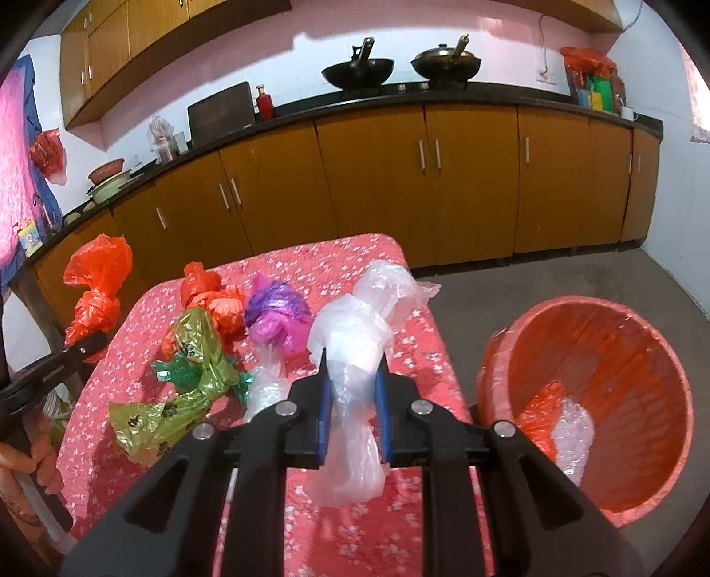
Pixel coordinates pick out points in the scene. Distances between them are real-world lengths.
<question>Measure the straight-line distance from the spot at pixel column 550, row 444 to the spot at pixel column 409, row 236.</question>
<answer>920 mm</answer>
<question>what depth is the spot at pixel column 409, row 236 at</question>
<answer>1049 mm</answer>
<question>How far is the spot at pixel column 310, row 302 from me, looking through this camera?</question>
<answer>350 mm</answer>
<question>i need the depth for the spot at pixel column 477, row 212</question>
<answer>972 mm</answer>
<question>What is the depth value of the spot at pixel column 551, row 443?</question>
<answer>216 mm</answer>
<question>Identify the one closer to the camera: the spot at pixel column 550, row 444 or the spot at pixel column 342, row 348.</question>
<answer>the spot at pixel column 342, row 348</answer>
